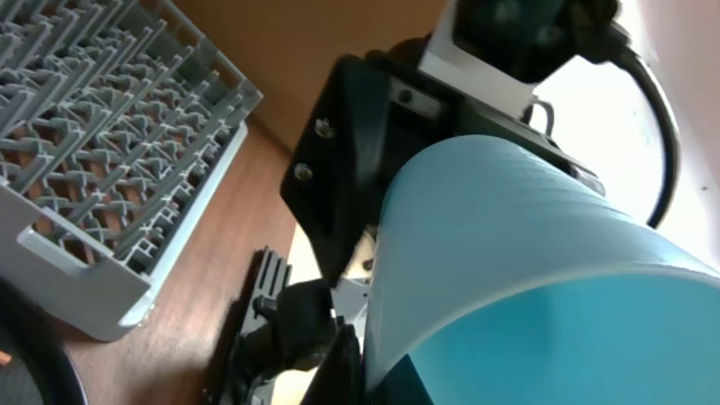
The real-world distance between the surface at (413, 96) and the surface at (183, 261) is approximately 19 in.
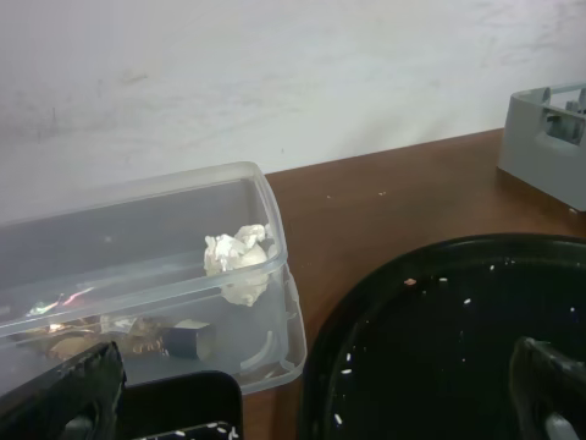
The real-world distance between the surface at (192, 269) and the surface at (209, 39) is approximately 12 in.
